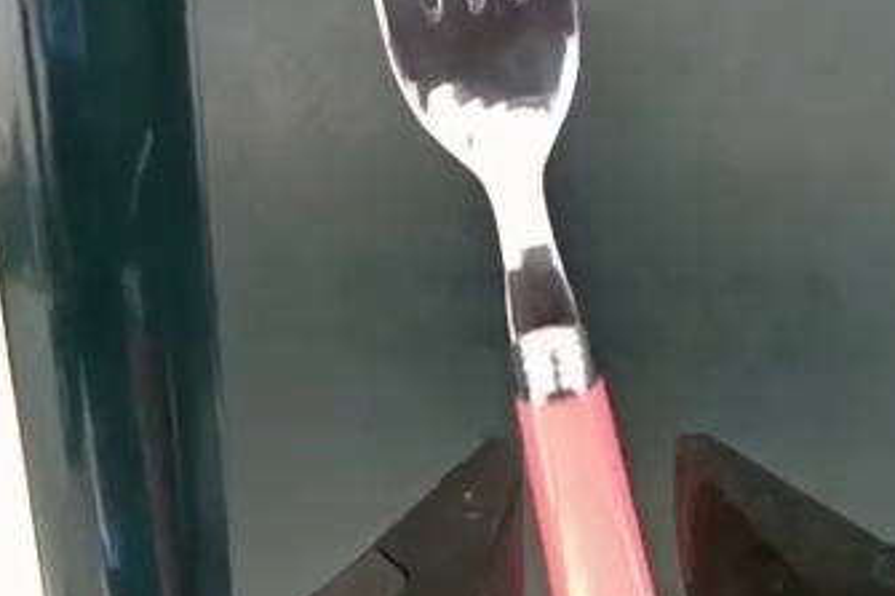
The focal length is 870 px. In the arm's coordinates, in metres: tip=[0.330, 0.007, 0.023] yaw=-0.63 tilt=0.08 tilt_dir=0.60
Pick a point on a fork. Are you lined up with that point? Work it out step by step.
Fork: at (546, 362)
Going straight down, the gripper lands at: (578, 426)
Error right in the image ~ -0.004 m
Error up in the image ~ 0.008 m
Image right, in the arm's axes = (cos(yaw), sin(yaw)) = (cos(-0.63), sin(-0.63)) = (0.808, -0.589)
Image up, in the arm's axes = (-sin(yaw), cos(yaw)) = (0.589, 0.808)
Move = error right * image right + error up * image up = -0.004 * (0.808, -0.589) + 0.008 * (0.589, 0.808) = (0.001, 0.009) m
New position = tip + move = (0.330, 0.007) + (0.001, 0.009) = (0.331, 0.016) m
Distance to move = sqrt(0.001**2 + 0.009**2) = 0.009 m
Lined up (within 0.02 m)? 0.009 < 0.02, so yes
